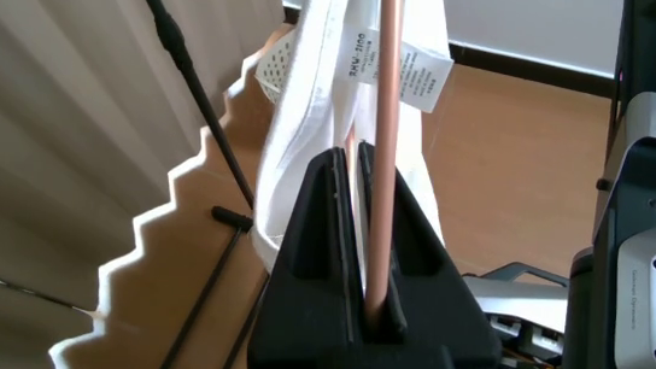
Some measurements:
Question: Estimate depth: the spot at (532, 105). (Unit: meters)
Answer: about 1.42 metres

Question: Which is farther from the spot the photo was taken from, the spot at (229, 106) or the spot at (115, 324)?
Answer: the spot at (229, 106)

Question: Tell me if the spot at (511, 104) is beyond 2.8 metres from the camera. Write 1 for yes and 0 for no.
Answer: 0

Question: How far away does the spot at (18, 262) sit from the point where this was shot (meters)?
Answer: about 0.83 metres

Question: Okay, the spot at (652, 235) versus the spot at (434, 157): which one's closer to the camera?
Answer: the spot at (652, 235)

